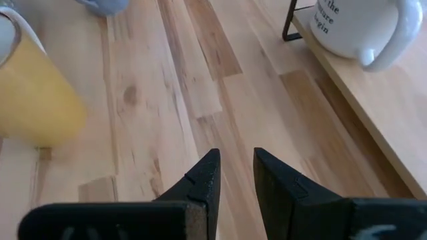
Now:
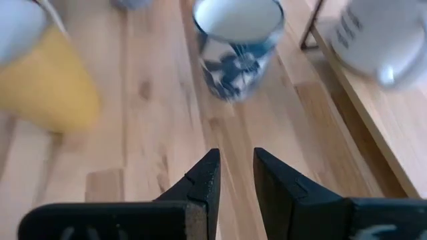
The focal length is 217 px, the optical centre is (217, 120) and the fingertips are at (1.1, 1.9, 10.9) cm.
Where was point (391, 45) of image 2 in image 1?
[369, 26]
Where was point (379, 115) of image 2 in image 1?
[365, 97]
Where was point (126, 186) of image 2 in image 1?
[119, 193]
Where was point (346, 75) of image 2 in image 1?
[329, 59]
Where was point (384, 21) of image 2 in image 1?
[359, 1]
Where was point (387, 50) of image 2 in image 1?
[366, 31]
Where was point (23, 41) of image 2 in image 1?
out of view
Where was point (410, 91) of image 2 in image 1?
[391, 68]
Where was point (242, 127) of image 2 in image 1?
[231, 121]
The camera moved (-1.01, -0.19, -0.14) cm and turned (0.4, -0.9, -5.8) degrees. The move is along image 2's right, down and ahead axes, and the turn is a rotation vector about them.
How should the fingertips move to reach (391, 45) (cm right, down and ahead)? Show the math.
Match in image 1: (369, 26)
Lens distortion: small
Without the rotation = (369, 26) rotated by (-0.4, 0.9, 5.8) degrees = (382, 43)
Shift in x = 382 − 391 = -9 px, too small to triangulate
Estimated depth ≈ 19.9 cm
Right of the camera ≈ 16.2 cm
Down from the camera ≈ -7.0 cm
From the fingertips = (right, down, depth) − fingertips = (16.2, -7.0, 19.9) − (1.1, 1.9, 10.9) = (15.1, -8.9, 9.0) cm
Between the fingers? no
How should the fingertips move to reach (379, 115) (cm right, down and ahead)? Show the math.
Match in image 1: (365, 97)
Lens distortion: small
Without the rotation = (365, 97) rotated by (-0.4, 0.9, 5.8) degrees = (371, 114)
Shift in x = 371 − 379 = -8 px, too small to triangulate
Estimated depth ≈ 22.2 cm
Right of the camera ≈ 16.9 cm
Down from the camera ≈ -0.5 cm
From the fingertips = (right, down, depth) − fingertips = (16.9, -0.5, 22.2) − (1.1, 1.9, 10.9) = (15.8, -2.4, 11.3) cm
Between the fingers? no
